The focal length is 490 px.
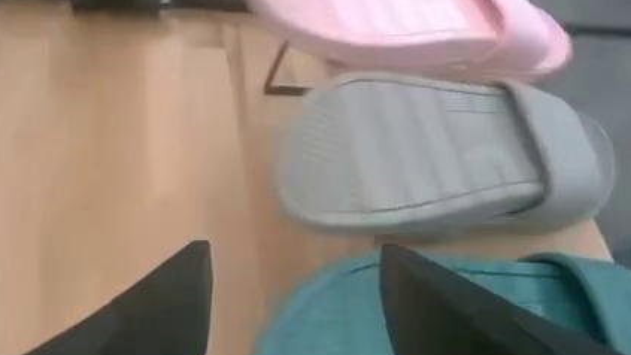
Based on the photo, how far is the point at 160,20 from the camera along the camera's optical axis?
0.540 meters

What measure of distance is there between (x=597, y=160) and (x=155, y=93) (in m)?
0.393

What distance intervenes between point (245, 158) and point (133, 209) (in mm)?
125

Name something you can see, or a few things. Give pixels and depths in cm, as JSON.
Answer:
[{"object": "grey rubber slide", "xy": [434, 169], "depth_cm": 29.6}, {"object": "pale pink rubber slide", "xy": [406, 6], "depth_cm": 35.6}]

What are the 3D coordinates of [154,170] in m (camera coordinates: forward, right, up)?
(0.456, -0.157, 0.007)

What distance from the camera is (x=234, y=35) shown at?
1.854 ft

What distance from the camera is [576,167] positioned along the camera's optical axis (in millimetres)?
335

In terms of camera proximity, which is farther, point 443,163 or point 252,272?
point 252,272

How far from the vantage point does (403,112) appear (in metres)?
0.308

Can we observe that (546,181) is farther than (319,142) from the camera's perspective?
Yes

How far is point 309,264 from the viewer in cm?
46.7

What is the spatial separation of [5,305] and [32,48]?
266 millimetres

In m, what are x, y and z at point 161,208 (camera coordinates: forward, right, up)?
(0.441, -0.145, -0.029)

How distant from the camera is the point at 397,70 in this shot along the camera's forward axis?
360 mm

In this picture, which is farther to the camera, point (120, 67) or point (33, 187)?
point (120, 67)

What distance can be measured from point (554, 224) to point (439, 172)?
0.348ft

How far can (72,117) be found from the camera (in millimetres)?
451

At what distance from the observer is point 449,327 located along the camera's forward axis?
0.078 metres
